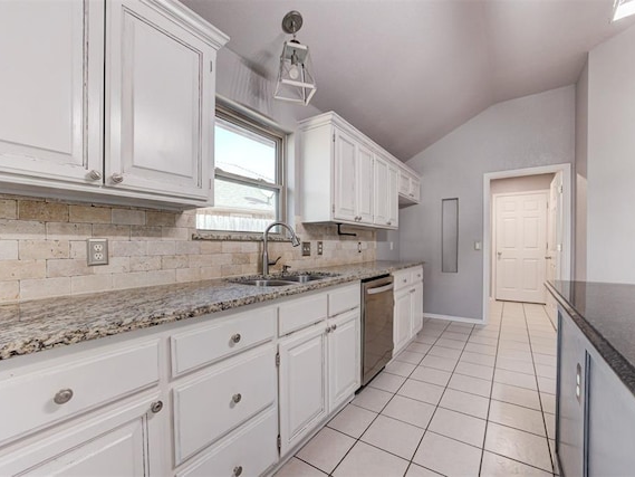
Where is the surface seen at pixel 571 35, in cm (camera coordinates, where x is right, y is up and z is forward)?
(235, 188, 277)

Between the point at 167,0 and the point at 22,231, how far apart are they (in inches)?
43.5

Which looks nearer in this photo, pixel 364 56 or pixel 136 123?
pixel 136 123

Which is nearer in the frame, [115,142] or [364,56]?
[115,142]

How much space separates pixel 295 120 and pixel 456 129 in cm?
286

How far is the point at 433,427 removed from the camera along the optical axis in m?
1.85

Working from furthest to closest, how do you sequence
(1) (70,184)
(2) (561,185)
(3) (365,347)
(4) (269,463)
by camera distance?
1. (2) (561,185)
2. (3) (365,347)
3. (4) (269,463)
4. (1) (70,184)

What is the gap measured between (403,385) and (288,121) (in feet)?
7.65

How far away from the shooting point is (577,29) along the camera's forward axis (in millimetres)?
2703

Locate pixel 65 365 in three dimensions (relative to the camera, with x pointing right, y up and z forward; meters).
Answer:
(-0.64, -0.32, 0.77)

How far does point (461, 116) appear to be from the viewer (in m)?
4.06

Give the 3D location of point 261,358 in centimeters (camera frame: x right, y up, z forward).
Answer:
(-25, -54, 135)

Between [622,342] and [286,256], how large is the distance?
6.50 feet

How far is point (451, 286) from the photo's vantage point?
4.39m

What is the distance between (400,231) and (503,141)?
185 cm

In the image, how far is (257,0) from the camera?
1.70 m

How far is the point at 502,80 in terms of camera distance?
3.54m

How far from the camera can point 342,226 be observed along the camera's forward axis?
3195 millimetres

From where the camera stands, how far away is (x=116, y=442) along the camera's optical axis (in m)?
0.86

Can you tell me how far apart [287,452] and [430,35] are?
3.11 m

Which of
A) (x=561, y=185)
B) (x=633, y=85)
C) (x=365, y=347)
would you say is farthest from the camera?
(x=561, y=185)

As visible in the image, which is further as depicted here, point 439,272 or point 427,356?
point 439,272

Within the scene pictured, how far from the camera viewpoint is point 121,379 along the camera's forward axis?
2.86 feet
